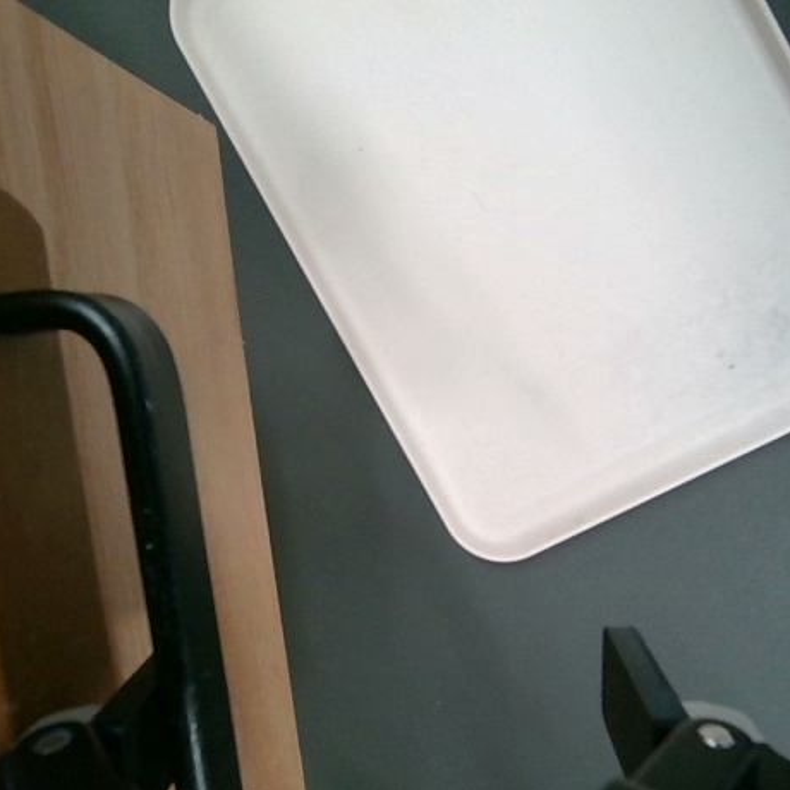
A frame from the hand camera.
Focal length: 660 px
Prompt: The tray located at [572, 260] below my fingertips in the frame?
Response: No.

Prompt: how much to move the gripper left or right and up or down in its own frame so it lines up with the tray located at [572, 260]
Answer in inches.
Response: Move the gripper 3.1 inches right and 4.3 inches up.

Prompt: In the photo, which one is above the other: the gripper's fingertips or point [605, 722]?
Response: In the photo, the gripper's fingertips are above point [605, 722].

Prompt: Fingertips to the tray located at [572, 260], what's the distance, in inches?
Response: Around 10.1 inches to the tray located at [572, 260].

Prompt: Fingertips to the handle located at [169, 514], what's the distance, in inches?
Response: Around 2.6 inches to the handle located at [169, 514].

